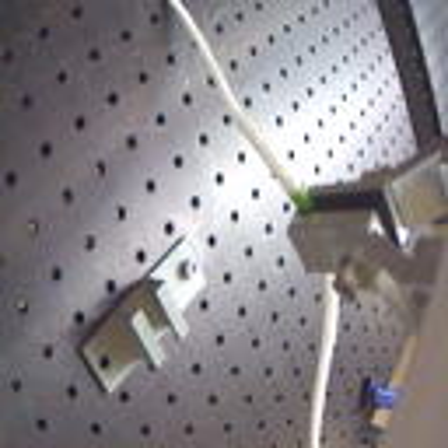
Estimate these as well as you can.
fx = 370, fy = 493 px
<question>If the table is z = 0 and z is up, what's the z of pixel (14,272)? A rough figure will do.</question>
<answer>Roughly 0 mm.</answer>
